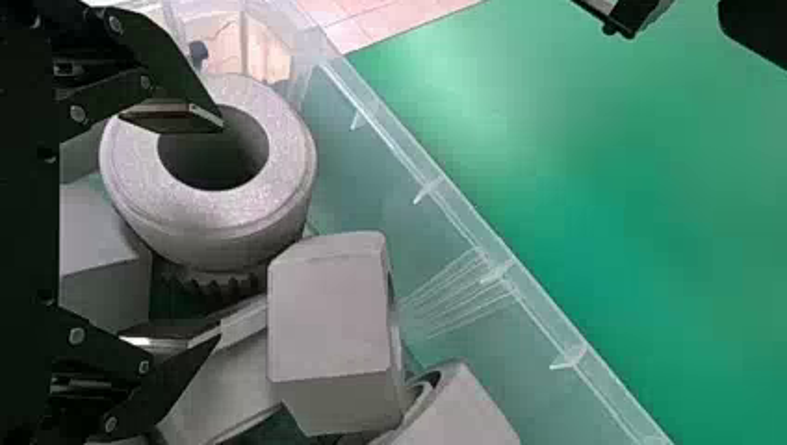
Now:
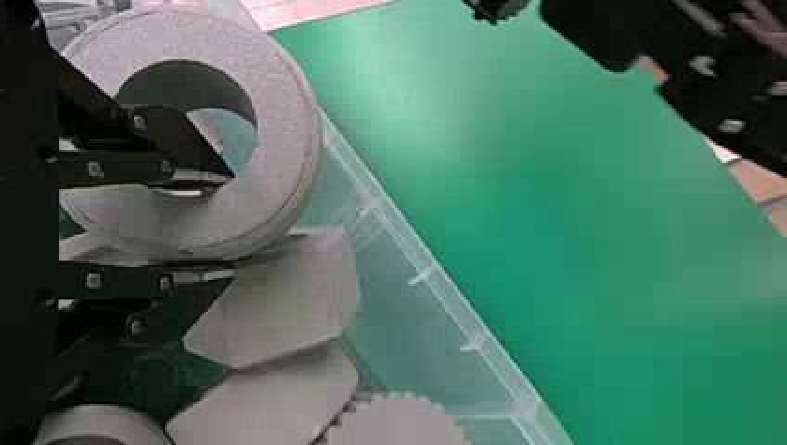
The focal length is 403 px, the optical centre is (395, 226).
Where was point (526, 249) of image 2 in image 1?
[650, 279]
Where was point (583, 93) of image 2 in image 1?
[704, 84]
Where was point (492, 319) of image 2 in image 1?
[618, 369]
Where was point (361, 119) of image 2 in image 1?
[447, 141]
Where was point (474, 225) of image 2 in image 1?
[585, 254]
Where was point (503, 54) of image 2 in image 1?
[603, 50]
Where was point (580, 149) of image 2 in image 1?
[705, 152]
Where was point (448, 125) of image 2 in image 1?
[545, 138]
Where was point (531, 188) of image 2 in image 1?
[650, 204]
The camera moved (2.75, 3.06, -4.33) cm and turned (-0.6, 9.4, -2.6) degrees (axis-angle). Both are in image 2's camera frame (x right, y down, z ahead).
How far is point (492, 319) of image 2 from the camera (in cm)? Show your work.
Match in image 1: (618, 369)
Lens distortion: small
Without the rotation = (618, 369) rotated by (0.6, -9.4, 2.6) degrees = (532, 362)
Shift in y = 362 - 319 = 43 px
Pixels from centre = 362 - 226 = 136 px
Depth = (focal length · move down - pixels from centre · move ahead) / shift = (403 · 3.06 - 136 · (-4.33)) / 43 = (1233.18 - (-588.88)) / 43 = 1822.06 / 43 = 42.4 cm
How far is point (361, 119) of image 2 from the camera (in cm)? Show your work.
Match in image 1: (447, 141)
Lens distortion: small
Without the rotation = (447, 141) rotated by (0.6, -9.4, 2.6) degrees = (385, 138)
Shift in x = 385 - 361 = 24 px
Pixels from centre = 385 - 395 = -10 px
Depth = (focal length · move right - pixels from centre · move ahead) / shift = (403 · 2.75 - (-10) · (-4.33)) / 24 = (1108.25 - 43.3) / 24 = 1064.95 / 24 = 44.4 cm
